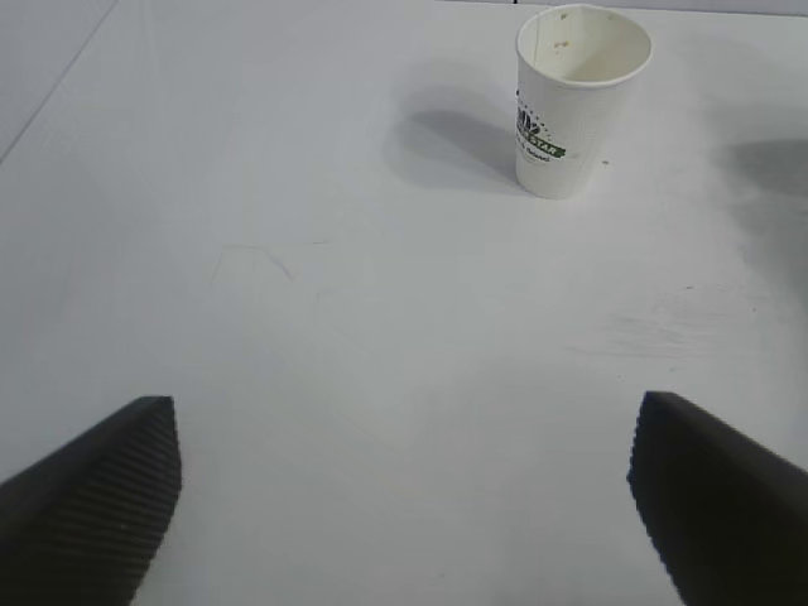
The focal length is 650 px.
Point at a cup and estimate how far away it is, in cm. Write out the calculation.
Position in the image: (575, 100)
Edges: (518, 73), (613, 123)
Size in pixels = sqrt((613 - 518)^2 + (123 - 73)^2) = 107 px
Actual size ≈ 6.8 cm
Depth = focal length * actual size / size in pixels = 650 * 6.8 / 107 = 41.3 cm
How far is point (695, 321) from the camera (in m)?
0.414
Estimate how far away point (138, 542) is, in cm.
10.6
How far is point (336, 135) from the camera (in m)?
0.529
